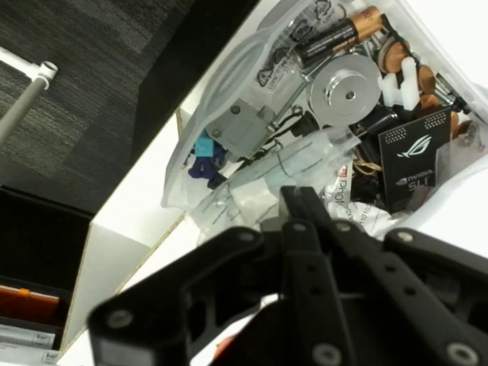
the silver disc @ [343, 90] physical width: 1.8 inches
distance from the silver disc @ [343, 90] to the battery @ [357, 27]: 1.4 inches
